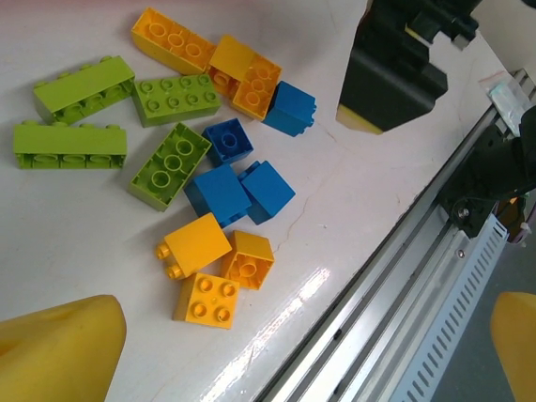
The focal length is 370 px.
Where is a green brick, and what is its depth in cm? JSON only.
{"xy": [57, 146], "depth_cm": 23.2}
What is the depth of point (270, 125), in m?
0.355
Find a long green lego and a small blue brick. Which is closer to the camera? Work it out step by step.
Long green lego: at (170, 167), depth: about 28.3 cm
Small blue brick: at (293, 108), depth: about 34.0 cm
Compare the depths: 28.3 < 34.0
Answer: long green lego
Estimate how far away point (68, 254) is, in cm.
24.4
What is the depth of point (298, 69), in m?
0.399
